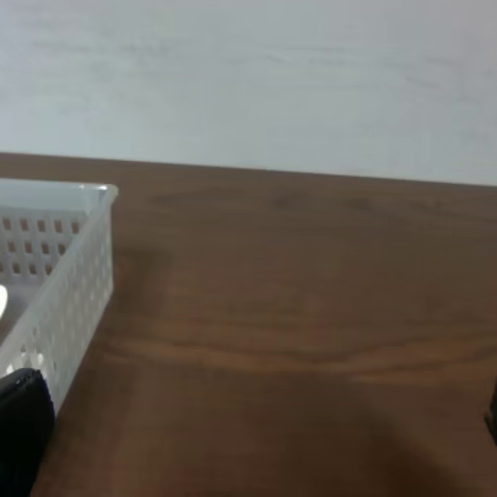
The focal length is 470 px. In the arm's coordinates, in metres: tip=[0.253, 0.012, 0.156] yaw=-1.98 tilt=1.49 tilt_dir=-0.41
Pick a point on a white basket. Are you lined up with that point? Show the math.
White basket: at (16, 234)
Going straight down, the gripper lands: below the image
Gap right in the image ≈ -0.187 m
Gap up in the image ≈ 0.243 m
Image right, in the arm's axes = (cos(yaw), sin(yaw)) = (cos(-1.98), sin(-1.98)) = (-0.398, -0.917)
Image up, in the arm's axes = (-sin(yaw), cos(yaw)) = (0.917, -0.398)
Move = gap right * image right + gap up * image up = -0.187 * (-0.398, -0.917) + 0.243 * (0.917, -0.398) = (0.297, 0.075) m
Target = tip + move = (0.253, 0.012) + (0.297, 0.075) = (0.550, 0.087) m
Distance to move = sqrt(0.297^2 + 0.075^2) = 0.306 m
Lined up (within 0.02 m)? 0.306 >= 0.02, so no
